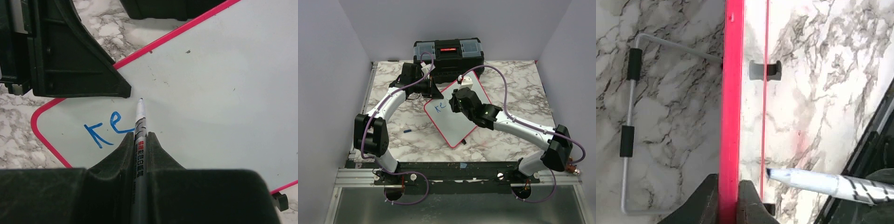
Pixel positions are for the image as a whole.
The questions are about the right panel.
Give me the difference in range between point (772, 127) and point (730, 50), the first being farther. Approx. 317 millimetres
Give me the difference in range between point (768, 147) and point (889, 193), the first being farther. Approx. 277 millimetres
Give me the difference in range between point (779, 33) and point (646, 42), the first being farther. Approx. 127 millimetres
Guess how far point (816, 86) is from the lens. Approx. 504 millimetres
